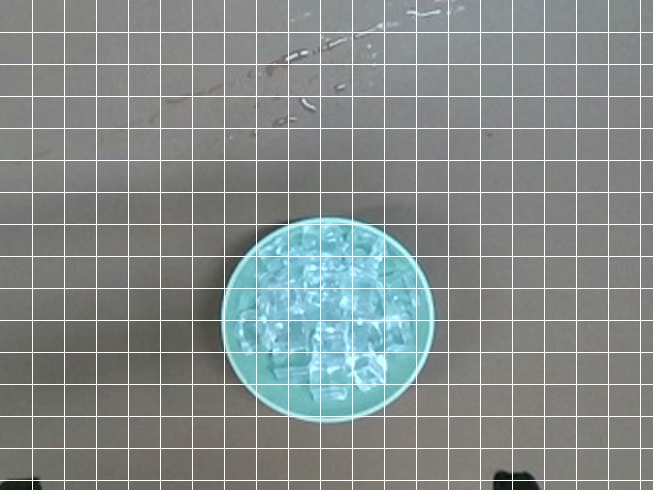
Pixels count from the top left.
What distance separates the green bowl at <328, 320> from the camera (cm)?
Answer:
It's 50.2 centimeters away.
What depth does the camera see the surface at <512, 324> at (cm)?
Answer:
Estimated at 54.1 centimeters.
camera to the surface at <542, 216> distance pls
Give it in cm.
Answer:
Its depth is about 52.4 centimeters.
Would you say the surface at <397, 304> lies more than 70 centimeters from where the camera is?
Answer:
no
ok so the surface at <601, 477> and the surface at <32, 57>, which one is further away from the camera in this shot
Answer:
The surface at <601, 477> is farther.
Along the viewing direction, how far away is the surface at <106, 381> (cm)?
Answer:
54.3 centimeters or so.
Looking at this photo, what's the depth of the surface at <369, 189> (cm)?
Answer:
51.7 centimeters, roughly.
